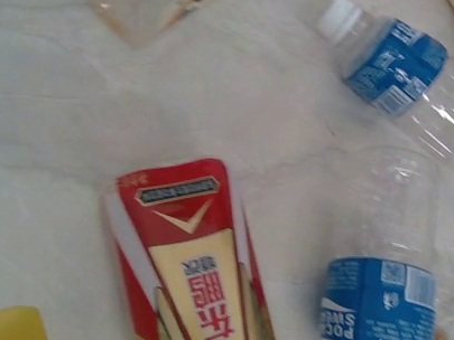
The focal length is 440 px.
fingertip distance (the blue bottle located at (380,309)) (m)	0.156
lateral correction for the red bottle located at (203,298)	left
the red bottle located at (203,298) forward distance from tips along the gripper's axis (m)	0.079
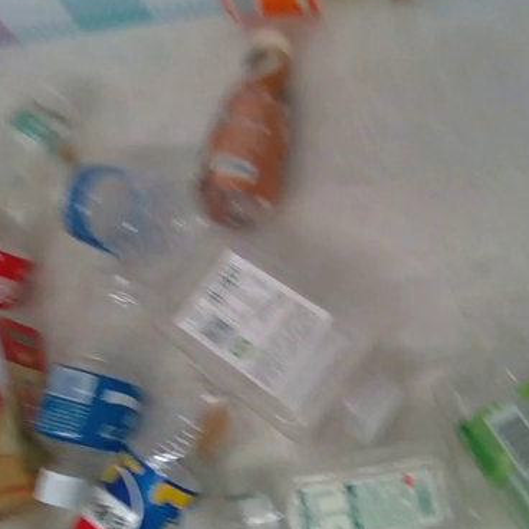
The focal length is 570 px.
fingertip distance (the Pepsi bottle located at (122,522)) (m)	0.265
